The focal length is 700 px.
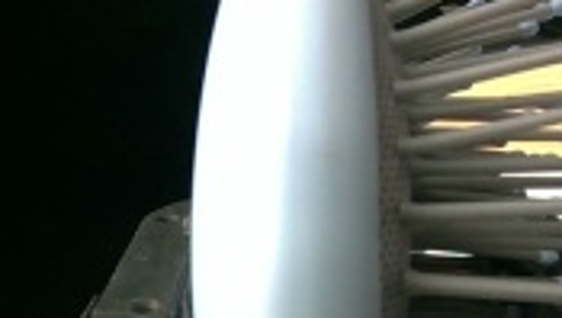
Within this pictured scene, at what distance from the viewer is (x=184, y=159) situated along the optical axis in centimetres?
131.6

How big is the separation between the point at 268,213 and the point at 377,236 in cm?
1.1

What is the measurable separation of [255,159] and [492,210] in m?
0.030

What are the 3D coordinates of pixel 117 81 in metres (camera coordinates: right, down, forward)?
(-0.286, -0.133, 1.236)

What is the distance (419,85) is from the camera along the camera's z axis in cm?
8.3

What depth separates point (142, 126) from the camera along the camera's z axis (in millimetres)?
1265

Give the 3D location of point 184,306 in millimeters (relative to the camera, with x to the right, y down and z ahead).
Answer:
(-11, 17, 80)

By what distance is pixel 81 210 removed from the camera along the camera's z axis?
3.959 feet

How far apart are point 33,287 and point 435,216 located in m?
1.189

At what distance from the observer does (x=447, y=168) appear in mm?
83

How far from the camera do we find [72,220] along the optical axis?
1.198 meters

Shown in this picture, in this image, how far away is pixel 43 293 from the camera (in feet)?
3.855

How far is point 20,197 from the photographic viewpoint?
1150mm

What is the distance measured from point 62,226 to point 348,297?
1192 mm

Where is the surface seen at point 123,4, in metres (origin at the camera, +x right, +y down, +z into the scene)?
(-0.272, -0.264, 1.232)

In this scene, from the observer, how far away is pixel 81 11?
1191mm

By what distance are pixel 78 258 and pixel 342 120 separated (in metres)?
1.207
